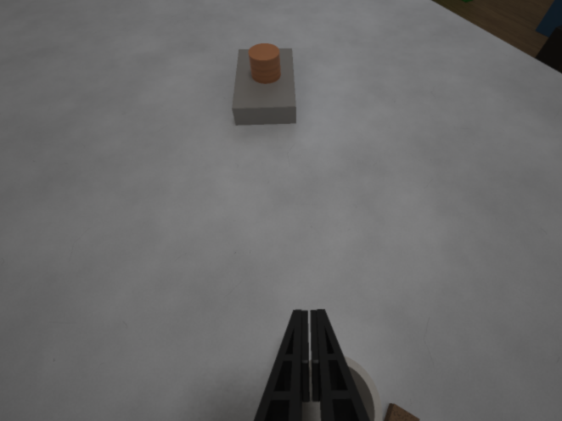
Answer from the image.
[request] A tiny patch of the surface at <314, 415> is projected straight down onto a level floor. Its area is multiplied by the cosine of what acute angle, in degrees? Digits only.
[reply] 0
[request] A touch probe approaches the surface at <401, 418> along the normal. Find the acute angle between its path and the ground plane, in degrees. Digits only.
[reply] 90
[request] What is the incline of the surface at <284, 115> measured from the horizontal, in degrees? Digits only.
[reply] 90
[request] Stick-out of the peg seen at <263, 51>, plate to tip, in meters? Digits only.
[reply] 0.022
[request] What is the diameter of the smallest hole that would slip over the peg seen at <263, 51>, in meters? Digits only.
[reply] 0.026
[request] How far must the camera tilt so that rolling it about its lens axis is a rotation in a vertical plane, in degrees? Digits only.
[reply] 58
